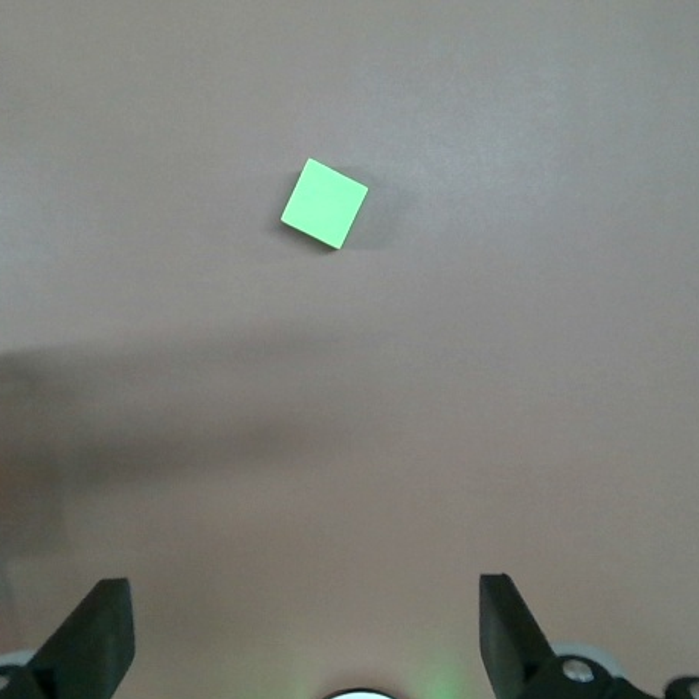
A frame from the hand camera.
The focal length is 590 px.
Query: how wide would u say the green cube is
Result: I'd put it at 2.3 inches.
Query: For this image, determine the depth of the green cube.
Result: About 21.0 inches.
